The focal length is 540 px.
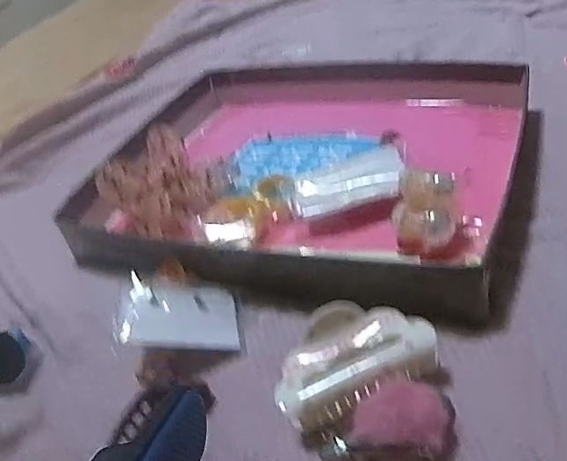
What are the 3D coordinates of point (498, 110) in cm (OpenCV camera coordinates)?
(16.7, -9.8, 39.7)

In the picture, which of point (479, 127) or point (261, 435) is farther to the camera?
point (479, 127)

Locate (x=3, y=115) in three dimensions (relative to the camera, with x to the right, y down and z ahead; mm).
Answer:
(-482, -192, 814)

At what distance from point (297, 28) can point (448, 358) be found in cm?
50.5

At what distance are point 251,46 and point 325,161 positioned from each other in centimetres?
29.9

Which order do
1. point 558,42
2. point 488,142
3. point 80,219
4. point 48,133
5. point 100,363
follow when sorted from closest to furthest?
point 100,363 < point 488,142 < point 80,219 < point 558,42 < point 48,133

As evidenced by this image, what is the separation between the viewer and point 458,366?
0.774ft

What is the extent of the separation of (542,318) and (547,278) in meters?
0.028

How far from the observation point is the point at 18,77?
0.999 metres

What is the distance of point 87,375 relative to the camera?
0.979 ft

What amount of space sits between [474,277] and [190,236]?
0.198 metres

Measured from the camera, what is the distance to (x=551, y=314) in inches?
9.39

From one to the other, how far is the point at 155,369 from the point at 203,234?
0.108 m

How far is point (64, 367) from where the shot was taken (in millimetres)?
309

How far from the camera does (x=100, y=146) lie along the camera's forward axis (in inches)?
20.81

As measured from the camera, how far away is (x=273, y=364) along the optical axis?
0.882 feet

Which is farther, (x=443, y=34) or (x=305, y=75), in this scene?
(x=443, y=34)

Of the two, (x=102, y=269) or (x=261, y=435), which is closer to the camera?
(x=261, y=435)

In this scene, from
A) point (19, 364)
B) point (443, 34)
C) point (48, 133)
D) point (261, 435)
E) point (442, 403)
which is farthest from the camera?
point (48, 133)

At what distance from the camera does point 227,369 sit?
0.275 metres

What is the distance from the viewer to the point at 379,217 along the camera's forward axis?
333 mm

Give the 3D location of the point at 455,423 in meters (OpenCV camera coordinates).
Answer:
(0.072, 0.084, 0.214)

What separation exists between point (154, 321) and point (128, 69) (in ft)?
1.566
